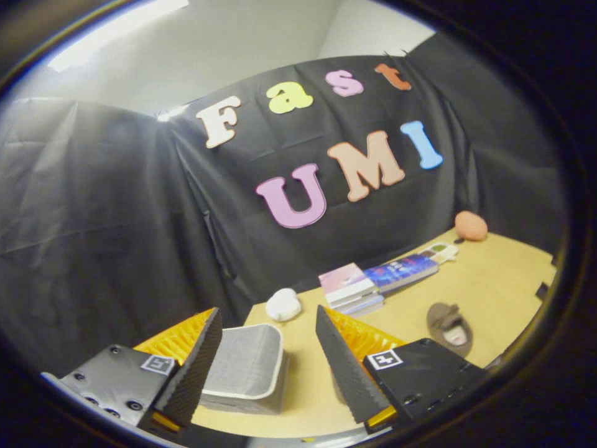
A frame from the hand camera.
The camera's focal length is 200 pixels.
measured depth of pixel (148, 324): 47.5 centimeters
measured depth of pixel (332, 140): 98.4 centimeters
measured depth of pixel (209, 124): 101.5 centimeters
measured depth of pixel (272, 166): 101.9 centimeters
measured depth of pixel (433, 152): 94.4 centimeters
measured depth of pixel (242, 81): 97.0 centimeters
